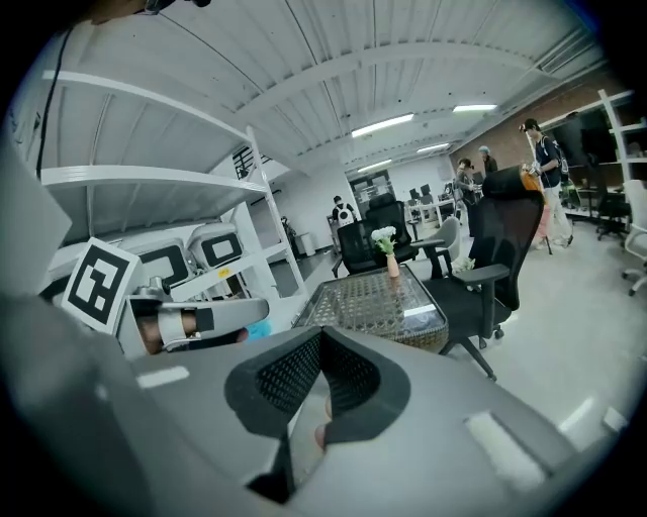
Operator: Report the point-to-point distance between point (379, 153) and the vase near (393, 266).
A. 275cm
B. 518cm
Robot: B
Operator: Compare point (389, 212) with the vase near (393, 266): which one is closer to the camera?
A. point (389, 212)
B. the vase near (393, 266)
Robot: B
Operator: What depth does the camera see point (374, 323) at?
A. 116cm
B. 55cm
Robot: B
Operator: Tell me how far into the scene point (379, 153) sits, measured from the camera.
A. 205cm
B. 443cm
Robot: B
Operator: Which of point (378, 127) and point (337, 126) is at the greater distance from the camera?
A. point (378, 127)
B. point (337, 126)
Robot: B
